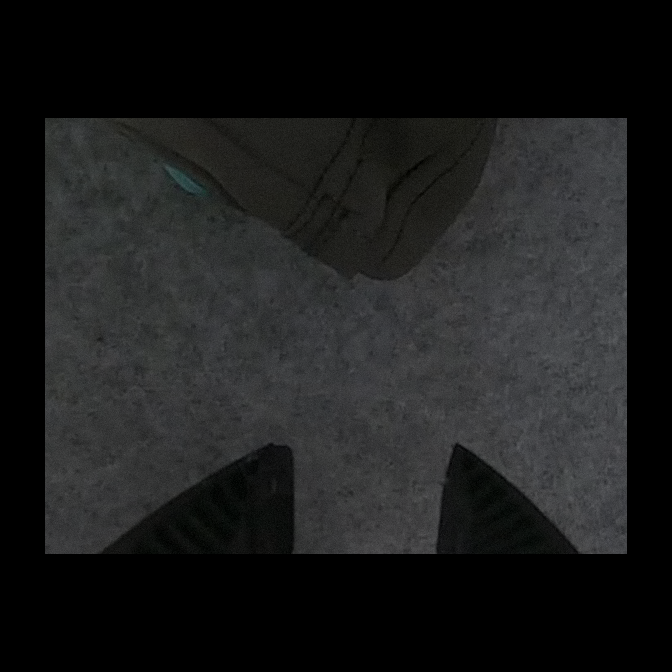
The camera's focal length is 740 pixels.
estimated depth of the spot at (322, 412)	8.3 inches
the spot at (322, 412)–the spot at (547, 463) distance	2.7 inches
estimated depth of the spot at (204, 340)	8.0 inches
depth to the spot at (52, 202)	7.7 inches
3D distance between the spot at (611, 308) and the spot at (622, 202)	1.2 inches
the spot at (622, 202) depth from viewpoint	7.9 inches
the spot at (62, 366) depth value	8.0 inches
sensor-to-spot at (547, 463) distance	8.5 inches
